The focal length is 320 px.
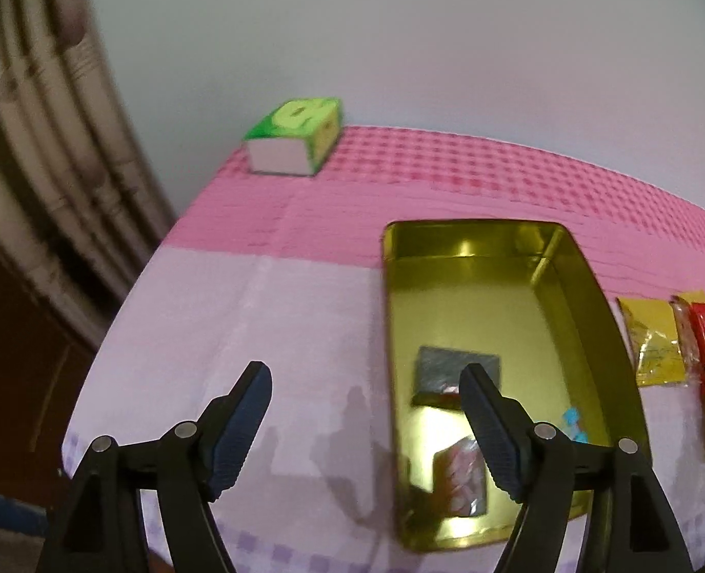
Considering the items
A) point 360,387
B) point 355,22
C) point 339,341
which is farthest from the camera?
point 355,22

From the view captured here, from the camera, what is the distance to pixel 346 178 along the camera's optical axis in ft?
1.24

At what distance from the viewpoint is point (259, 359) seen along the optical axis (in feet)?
0.79

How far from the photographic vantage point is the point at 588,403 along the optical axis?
0.19 metres

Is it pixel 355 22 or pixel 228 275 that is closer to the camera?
pixel 228 275

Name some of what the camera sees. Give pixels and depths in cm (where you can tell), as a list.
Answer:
- pinkish wrapped snack (460,479): 14.8 cm
- gold tin box (588,304): 21.1 cm
- green tissue box (296,140): 34.9 cm
- dark packet (445,366): 19.7 cm
- yellow packet (655,346)

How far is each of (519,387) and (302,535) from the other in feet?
0.62

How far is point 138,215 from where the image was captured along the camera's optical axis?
0.67 metres

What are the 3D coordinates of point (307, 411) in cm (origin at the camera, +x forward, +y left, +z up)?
(21.4, 3.3, -9.0)

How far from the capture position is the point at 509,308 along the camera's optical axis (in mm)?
249

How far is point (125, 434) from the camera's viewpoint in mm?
198

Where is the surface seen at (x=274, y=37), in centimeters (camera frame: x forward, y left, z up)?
(37.0, 12.7, 39.0)

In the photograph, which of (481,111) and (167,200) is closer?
(481,111)

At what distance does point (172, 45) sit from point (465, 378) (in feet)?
2.19

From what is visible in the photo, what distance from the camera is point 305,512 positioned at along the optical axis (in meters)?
0.17

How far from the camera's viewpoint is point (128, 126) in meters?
0.54

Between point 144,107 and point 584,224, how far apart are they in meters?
0.84
